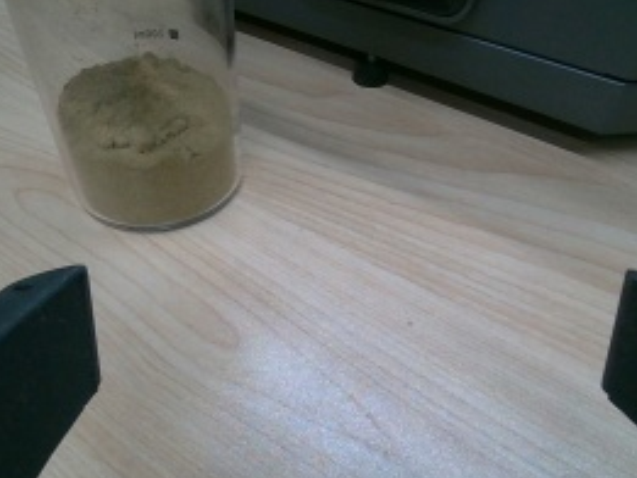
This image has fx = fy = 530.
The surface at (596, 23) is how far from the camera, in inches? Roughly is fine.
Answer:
6 in
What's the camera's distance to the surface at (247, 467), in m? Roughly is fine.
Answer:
0.10 m
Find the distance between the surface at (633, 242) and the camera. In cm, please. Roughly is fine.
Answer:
14 cm
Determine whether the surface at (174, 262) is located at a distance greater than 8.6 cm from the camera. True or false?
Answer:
true
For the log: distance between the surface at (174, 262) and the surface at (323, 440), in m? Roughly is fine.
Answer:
0.06 m
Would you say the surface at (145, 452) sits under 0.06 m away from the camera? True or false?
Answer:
false
